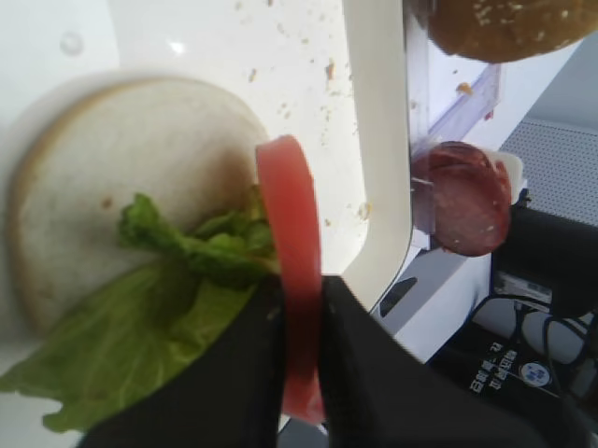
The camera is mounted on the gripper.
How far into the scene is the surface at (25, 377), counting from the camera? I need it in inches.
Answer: 4.0 inches
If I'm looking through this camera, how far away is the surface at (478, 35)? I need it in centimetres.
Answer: 19.6 centimetres
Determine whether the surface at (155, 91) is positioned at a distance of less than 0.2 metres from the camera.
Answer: yep
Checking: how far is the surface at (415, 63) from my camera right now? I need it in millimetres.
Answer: 209 millimetres
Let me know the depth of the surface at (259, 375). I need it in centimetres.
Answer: 7.2 centimetres
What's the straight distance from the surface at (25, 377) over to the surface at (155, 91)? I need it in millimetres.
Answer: 76 millimetres
